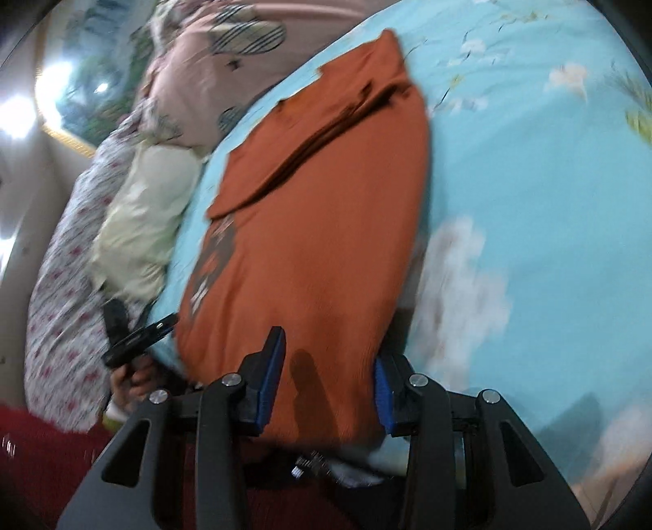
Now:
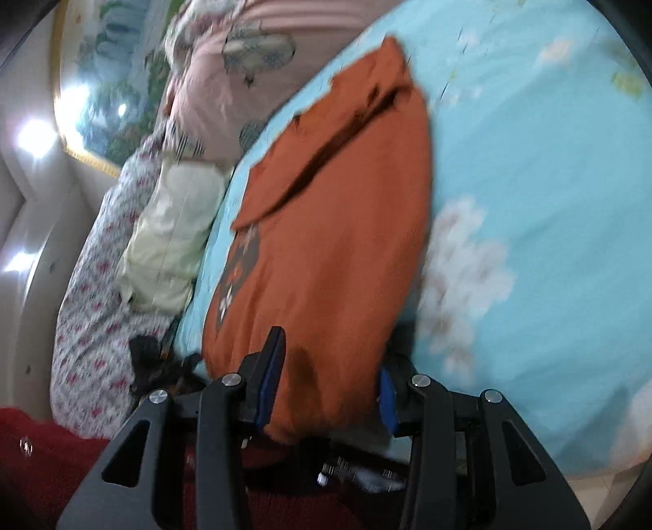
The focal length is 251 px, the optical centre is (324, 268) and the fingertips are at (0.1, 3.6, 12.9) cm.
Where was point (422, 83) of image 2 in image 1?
[421, 83]
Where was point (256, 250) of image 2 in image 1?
[232, 241]
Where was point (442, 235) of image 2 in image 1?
[439, 254]
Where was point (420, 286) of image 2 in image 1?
[415, 304]
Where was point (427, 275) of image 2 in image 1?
[423, 295]
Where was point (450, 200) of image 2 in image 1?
[448, 218]
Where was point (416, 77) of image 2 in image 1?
[414, 76]
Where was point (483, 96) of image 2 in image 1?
[489, 109]
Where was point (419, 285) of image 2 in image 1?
[414, 301]
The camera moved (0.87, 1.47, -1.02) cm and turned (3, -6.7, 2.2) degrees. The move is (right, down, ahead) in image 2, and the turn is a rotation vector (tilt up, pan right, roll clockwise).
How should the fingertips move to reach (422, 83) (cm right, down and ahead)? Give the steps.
In image 1: (421, 83)
Lens distortion: too large to triangulate
Estimated depth ≈ 18.1 cm
Right of the camera ≈ 9.6 cm
Down from the camera ≈ -18.0 cm
From the fingertips = (right, down, depth) - fingertips = (9.6, -18.0, 18.1) - (0.1, 3.6, 12.9) = (9.5, -21.6, 5.2) cm
If I closed now, would that point be between the fingertips? no
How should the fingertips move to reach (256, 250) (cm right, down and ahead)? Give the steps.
In image 1: (232, 241)
Lens distortion: too large to triangulate
Estimated depth ≈ 36.6 cm
Right of the camera ≈ -10.1 cm
Down from the camera ≈ -2.6 cm
From the fingertips = (right, down, depth) - fingertips = (-10.1, -2.6, 36.6) - (0.1, 3.6, 12.9) = (-10.2, -6.2, 23.7) cm
If I closed now, would that point be between the fingertips? no
